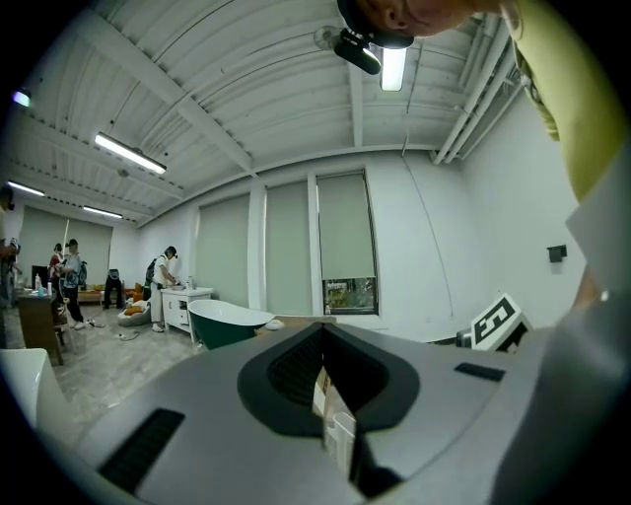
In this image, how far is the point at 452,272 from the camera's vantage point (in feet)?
5.09

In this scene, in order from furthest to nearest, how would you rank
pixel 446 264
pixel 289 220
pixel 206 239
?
1. pixel 206 239
2. pixel 289 220
3. pixel 446 264

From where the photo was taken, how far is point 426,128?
1442 mm

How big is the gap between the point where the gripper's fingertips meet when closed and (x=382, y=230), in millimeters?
1919

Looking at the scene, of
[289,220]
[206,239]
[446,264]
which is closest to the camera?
[446,264]

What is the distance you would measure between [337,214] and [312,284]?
104.7 centimetres

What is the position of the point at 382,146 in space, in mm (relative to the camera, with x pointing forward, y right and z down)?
(1706, 883, -1441)

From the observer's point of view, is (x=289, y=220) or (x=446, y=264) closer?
(x=446, y=264)

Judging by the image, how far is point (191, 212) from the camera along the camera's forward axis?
103.03 inches

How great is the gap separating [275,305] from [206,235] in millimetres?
2010

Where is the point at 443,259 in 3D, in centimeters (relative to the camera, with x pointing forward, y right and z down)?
(159.8, 162.7, 11.2)

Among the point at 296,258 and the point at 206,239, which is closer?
the point at 296,258

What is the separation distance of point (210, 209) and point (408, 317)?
3926mm

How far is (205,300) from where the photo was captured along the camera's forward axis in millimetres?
1922

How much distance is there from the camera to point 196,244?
2617 millimetres

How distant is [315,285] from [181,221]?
10.923 ft

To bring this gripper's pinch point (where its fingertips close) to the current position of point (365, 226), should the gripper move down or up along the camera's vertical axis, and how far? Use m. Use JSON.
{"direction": "up", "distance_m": 0.399}

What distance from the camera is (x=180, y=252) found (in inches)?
99.67

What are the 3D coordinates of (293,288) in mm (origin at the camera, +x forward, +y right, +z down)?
(2091, -350, 537)

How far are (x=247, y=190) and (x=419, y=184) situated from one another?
2.75 m

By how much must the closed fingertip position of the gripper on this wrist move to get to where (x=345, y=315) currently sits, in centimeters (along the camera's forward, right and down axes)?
(188.8, 38.7, 85.3)

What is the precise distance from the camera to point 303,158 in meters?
1.96

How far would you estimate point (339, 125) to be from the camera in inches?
62.61

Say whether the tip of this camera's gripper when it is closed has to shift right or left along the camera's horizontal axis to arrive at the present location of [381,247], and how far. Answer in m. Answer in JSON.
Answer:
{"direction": "right", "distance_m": 0.792}

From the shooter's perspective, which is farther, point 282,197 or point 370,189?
point 282,197

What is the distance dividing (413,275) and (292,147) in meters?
2.45

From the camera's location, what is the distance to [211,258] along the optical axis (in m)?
2.47
